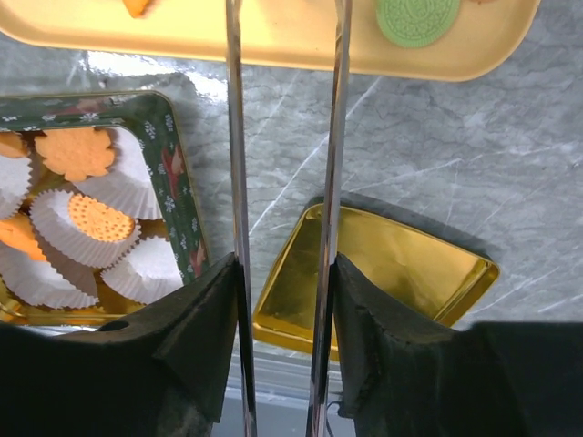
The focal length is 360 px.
From the wrist camera's view, which side of the orange cookie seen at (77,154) faces toward the gripper: right or left?
right
If the orange cookie were pushed sideways toward the image's nearest edge, would it go right or left?
left
